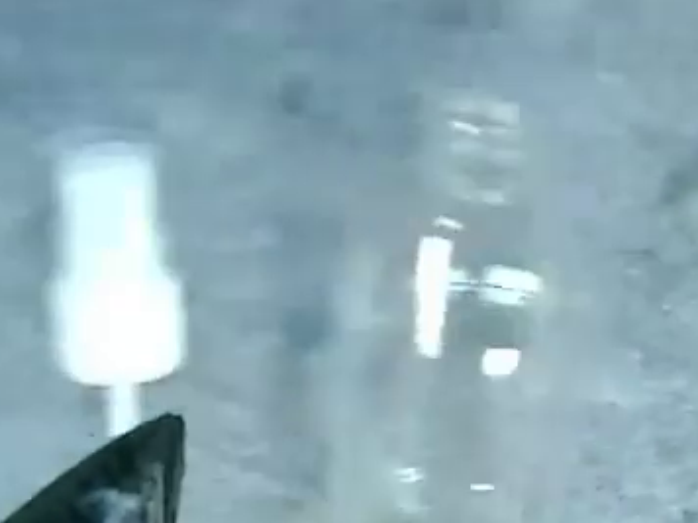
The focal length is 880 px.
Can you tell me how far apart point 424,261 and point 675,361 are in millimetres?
52

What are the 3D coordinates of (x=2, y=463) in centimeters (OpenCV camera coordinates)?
(-7.5, 4.4, 18.6)

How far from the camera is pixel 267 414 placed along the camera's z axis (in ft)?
0.587

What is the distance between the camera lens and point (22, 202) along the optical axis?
15.8 cm

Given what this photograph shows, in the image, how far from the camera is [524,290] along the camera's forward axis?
0.543ft

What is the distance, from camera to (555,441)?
0.181 m

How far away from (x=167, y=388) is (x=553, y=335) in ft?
0.250

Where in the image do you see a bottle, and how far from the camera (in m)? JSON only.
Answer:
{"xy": [457, 357], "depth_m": 0.172}

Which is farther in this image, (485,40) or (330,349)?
(330,349)

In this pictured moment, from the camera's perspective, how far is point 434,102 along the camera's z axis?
149 millimetres

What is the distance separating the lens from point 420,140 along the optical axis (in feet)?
0.499

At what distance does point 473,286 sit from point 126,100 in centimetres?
7.1

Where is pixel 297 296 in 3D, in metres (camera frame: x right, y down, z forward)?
(-0.010, 0.007, 0.166)

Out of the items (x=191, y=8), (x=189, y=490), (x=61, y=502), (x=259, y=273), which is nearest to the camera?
(x=61, y=502)

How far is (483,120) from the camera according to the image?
0.151m

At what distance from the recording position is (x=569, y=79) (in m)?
0.147

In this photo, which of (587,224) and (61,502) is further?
(587,224)

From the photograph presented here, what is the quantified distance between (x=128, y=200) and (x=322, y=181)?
1.39 inches
